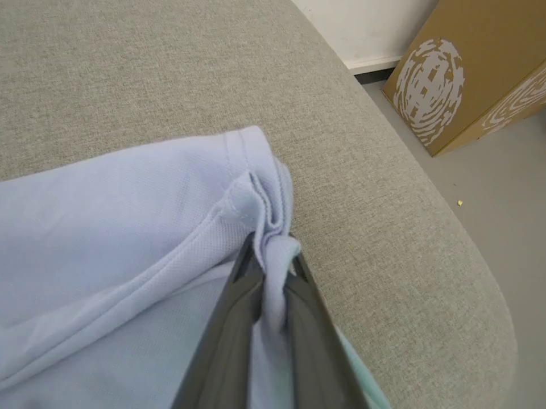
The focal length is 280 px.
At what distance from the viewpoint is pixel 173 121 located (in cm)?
17.8

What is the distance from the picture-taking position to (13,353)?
0.372 feet

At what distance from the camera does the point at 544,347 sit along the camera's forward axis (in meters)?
0.523

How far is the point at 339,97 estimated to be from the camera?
0.761 ft

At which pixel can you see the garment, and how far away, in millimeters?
[78, 227], 130 millimeters

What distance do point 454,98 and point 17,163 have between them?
0.710 metres

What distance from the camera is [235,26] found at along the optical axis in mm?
242

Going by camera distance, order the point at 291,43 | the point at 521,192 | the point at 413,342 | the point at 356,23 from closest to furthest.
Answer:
the point at 413,342 → the point at 291,43 → the point at 356,23 → the point at 521,192

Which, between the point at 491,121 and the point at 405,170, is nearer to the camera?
the point at 405,170

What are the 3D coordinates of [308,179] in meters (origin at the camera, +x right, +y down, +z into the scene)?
(0.023, -0.017, 0.185)

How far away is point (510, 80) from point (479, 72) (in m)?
0.060

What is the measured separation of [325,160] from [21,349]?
0.620 ft

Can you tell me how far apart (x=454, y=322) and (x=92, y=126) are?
0.246 meters

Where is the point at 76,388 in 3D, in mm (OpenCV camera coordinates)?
(-83, 78, 114)

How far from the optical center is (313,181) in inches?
7.29

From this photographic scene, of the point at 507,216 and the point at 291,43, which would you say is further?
the point at 507,216

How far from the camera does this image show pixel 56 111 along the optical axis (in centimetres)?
16.5

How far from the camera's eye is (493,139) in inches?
29.04
